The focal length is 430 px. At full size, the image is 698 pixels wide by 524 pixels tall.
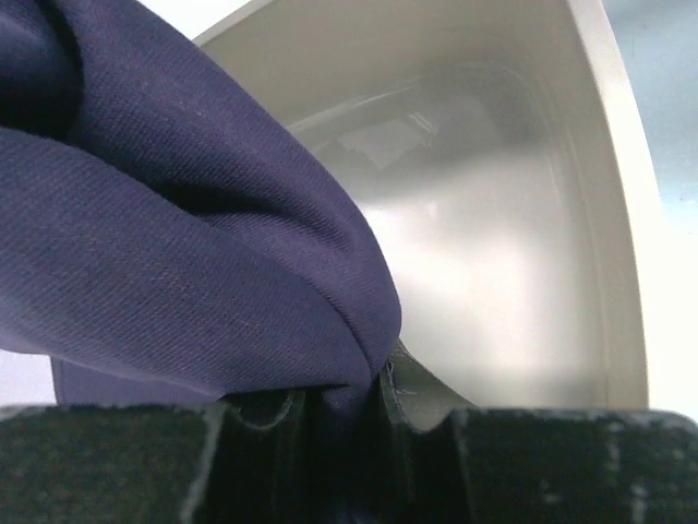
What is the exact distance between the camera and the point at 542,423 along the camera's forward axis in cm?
3.2

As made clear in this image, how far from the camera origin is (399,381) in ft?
0.293

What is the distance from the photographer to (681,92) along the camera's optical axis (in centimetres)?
17.7

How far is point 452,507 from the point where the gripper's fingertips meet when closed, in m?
0.122

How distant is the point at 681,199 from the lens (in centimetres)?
17.5

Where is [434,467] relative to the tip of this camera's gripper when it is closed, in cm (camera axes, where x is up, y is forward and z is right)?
(0.3, -12.0, 0.7)

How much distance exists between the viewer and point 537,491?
0.093 ft

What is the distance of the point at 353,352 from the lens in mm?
88

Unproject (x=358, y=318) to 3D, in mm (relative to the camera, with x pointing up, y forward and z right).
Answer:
(-12, 92, 0)

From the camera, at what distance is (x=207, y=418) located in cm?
3.3

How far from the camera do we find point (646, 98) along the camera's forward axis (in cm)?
18.3

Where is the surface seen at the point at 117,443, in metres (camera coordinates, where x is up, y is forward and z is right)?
(-0.013, 0.030, -0.018)

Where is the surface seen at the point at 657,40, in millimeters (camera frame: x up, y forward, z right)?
(97, 183, 130)

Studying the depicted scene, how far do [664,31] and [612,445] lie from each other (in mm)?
221

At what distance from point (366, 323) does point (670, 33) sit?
19.4cm

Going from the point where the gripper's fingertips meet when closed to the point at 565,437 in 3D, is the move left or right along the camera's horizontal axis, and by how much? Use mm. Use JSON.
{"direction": "right", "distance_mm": 17}

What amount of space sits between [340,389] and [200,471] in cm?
5.6

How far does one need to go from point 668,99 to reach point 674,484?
0.205 m

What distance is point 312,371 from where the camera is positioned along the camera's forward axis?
0.265 feet

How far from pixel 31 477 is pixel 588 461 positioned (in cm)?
3.9

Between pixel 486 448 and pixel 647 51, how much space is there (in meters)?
0.221
